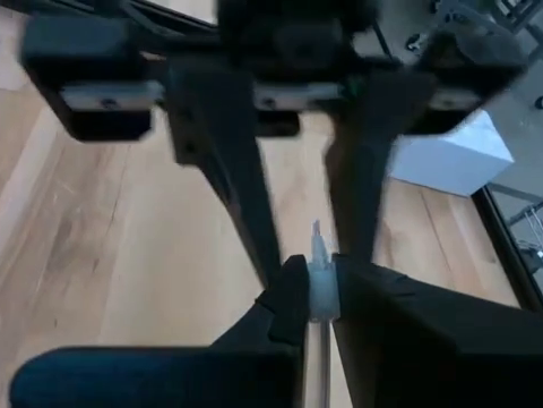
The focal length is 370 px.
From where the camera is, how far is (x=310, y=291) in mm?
89

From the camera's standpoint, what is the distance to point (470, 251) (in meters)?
0.451

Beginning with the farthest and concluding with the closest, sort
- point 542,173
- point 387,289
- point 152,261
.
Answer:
point 542,173
point 152,261
point 387,289

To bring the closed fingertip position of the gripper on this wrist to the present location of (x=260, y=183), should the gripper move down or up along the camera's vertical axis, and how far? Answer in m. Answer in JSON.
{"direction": "up", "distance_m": 0.026}

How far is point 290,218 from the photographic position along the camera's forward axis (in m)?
0.369

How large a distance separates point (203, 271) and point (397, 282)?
24.1cm

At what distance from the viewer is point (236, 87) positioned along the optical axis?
120mm

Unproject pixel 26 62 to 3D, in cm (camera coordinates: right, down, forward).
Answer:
(-7.6, -4.4, 11.4)

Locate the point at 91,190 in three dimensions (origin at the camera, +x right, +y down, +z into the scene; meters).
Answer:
(-0.148, -0.011, 0.302)

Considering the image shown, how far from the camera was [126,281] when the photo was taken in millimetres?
271

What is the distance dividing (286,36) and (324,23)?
15 millimetres

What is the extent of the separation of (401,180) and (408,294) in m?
0.440

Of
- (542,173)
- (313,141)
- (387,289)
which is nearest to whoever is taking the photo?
(387,289)

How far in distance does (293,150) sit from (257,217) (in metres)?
0.317

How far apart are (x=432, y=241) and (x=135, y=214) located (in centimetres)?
33.3

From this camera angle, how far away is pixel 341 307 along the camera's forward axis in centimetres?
8.5

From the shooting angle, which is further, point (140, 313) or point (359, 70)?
point (140, 313)

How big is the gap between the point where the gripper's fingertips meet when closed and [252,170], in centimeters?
3.9

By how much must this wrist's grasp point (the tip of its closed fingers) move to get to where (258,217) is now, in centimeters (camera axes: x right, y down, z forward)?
(-1.6, -1.5, 1.3)

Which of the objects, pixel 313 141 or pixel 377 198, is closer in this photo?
pixel 377 198

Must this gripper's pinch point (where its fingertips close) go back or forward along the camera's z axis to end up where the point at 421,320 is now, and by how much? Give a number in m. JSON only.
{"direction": "back", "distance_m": 0.053}

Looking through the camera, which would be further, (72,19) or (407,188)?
(407,188)

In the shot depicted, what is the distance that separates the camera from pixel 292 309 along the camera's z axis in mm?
70

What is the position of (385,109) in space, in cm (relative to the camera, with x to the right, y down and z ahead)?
(4.1, -3.4, 13.1)

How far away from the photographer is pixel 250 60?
13.7cm

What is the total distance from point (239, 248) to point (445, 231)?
278 millimetres

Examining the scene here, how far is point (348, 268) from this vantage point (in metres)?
0.090
